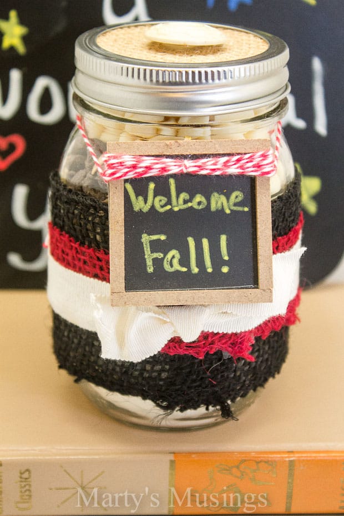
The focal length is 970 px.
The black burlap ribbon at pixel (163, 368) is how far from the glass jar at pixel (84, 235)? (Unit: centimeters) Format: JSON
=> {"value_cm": 5.4}
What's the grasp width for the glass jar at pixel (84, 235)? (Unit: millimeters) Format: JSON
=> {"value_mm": 85}
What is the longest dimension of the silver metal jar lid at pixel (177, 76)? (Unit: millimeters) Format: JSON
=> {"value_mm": 68}
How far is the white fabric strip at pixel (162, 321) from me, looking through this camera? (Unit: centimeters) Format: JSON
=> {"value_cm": 32.5}
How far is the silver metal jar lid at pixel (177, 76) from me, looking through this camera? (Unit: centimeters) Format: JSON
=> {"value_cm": 30.5}
